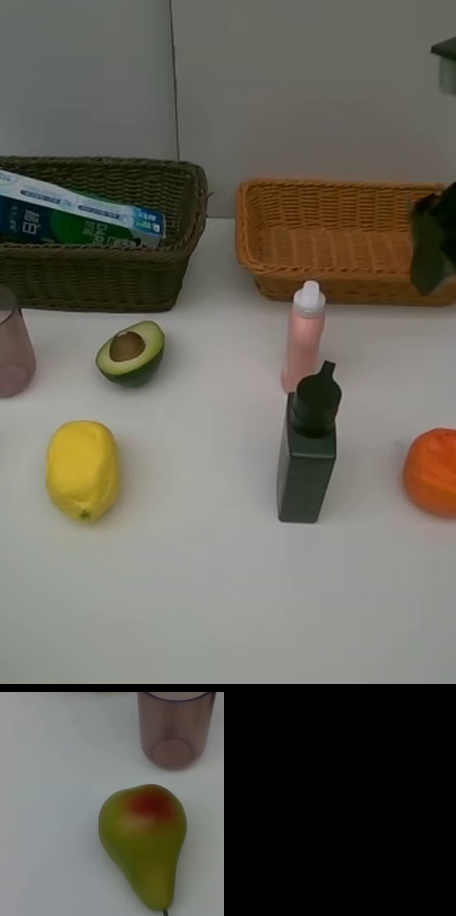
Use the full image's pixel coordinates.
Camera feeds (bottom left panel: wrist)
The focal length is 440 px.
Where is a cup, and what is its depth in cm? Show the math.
Location: (177, 707)
Endpoints: (137, 700), (211, 715)
Span in the image = sqrt((211 - 137)^2 + (715 - 700)^2) = 76 px
Actual span: about 6.6 cm
Distance = focal length * actual span / span in the image = 440 * 6.6 / 76 = 38.2 cm
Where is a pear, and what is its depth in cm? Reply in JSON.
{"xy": [142, 839], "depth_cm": 33.3}
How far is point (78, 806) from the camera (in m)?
0.42
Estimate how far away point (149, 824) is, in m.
0.33
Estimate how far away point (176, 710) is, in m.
0.36
